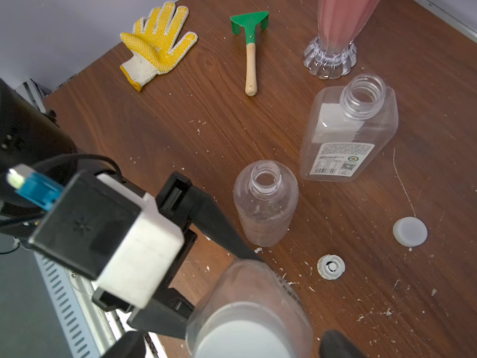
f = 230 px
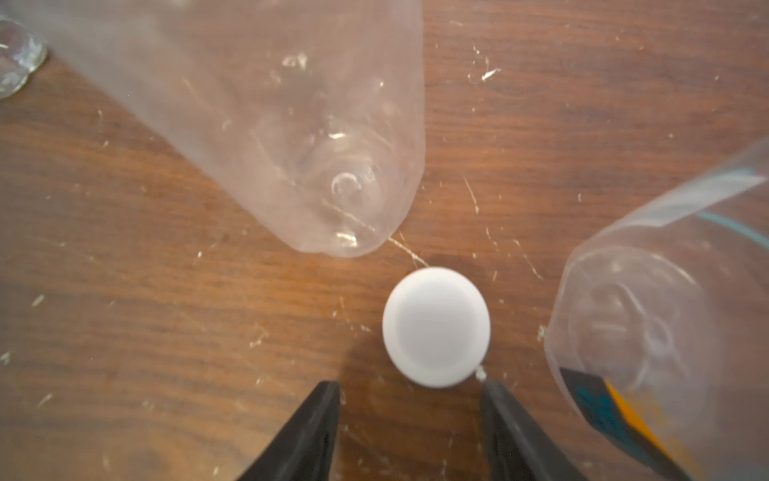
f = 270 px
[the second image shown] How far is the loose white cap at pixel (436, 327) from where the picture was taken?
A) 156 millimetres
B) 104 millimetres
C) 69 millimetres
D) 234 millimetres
B) 104 millimetres

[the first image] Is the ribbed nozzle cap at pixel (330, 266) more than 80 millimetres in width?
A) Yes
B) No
B) No

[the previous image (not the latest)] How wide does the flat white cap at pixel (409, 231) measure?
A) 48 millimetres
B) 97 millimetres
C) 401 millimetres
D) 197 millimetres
A) 48 millimetres

